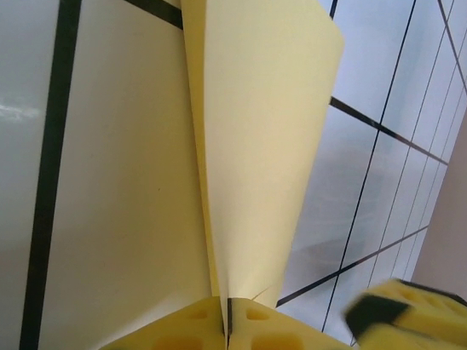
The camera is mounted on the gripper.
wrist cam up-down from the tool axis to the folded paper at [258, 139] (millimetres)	36 up
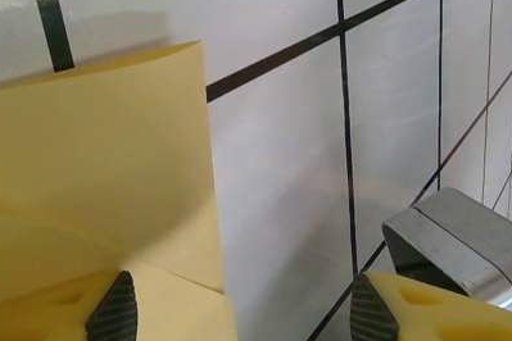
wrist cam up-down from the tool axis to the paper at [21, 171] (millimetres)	28 up
